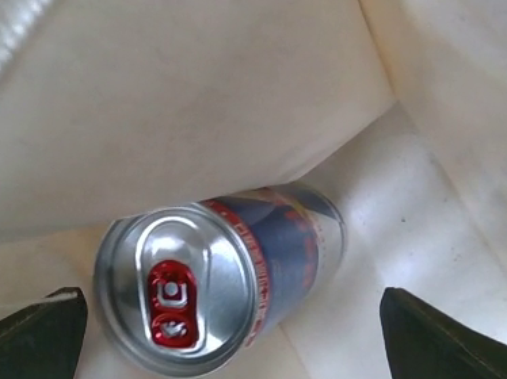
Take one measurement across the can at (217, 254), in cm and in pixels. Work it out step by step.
Actual size ≈ 4.2 cm
Endpoints: (206, 201), (238, 349)
Size in pixels = sqrt((238 - 206)^2 + (349 - 201)^2) = 151 px
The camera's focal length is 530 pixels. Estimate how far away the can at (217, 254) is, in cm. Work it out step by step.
Distance = focal length * actual size / size in pixels = 530 * 4.2 / 151 = 14.7 cm
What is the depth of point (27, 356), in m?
0.11
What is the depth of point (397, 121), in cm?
23.7
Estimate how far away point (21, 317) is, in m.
0.11
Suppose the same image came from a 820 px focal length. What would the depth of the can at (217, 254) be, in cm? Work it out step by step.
Distance = focal length * actual size / size in pixels = 820 * 4.2 / 151 = 22.8 cm
